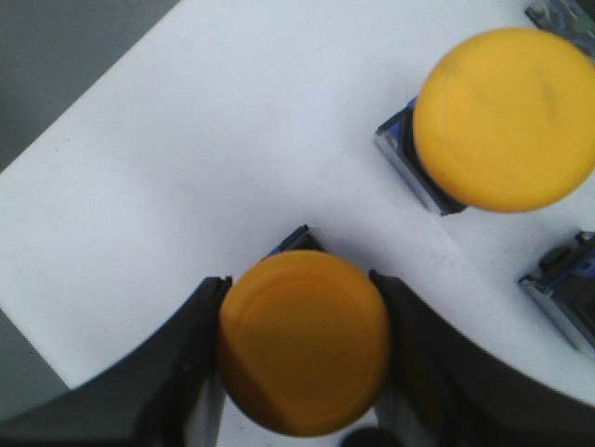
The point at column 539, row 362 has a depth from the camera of 16 cm.
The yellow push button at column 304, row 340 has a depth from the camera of 10 cm.
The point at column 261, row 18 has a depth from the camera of 17 cm.
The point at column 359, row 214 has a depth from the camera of 17 cm.
